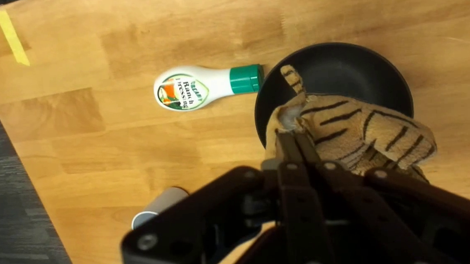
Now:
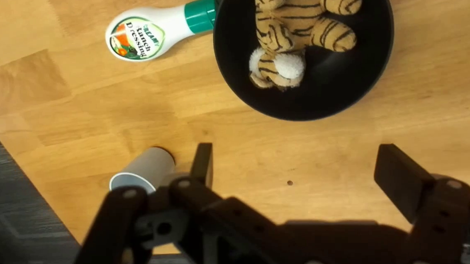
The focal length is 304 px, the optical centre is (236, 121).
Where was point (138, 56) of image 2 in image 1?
[180, 107]
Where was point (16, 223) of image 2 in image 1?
out of view
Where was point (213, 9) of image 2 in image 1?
[256, 76]
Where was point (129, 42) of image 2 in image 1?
[175, 94]
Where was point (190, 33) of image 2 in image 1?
[231, 93]
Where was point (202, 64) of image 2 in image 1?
[235, 118]
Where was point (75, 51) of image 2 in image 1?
[117, 92]
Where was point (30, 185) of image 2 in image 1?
[18, 202]
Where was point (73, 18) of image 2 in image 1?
[122, 65]
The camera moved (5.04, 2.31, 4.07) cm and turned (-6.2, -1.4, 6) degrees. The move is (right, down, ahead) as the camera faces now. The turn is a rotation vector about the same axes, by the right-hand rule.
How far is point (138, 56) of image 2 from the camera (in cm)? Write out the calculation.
Match in image 1: (180, 107)
Lens distortion: small
With the camera's turn undone = (180, 107) rotated by (6.2, 1.4, -6) degrees = (184, 80)
Parallax in x = 184 - 138 = 46 px
Pixels from centre = 184 - 236 = -52 px
Depth = (focal length * move right - pixels from centre * move ahead) / parallax = (304 * 5.04 - (-52) * 4.07) / 46 = (1532.16 - (-211.64)) / 46 = 1743.8 / 46 = 37.9 cm
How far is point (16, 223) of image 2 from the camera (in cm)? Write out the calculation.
Match in image 1: out of view, so can't triangulate
Depth by eye ~ 222.2 cm
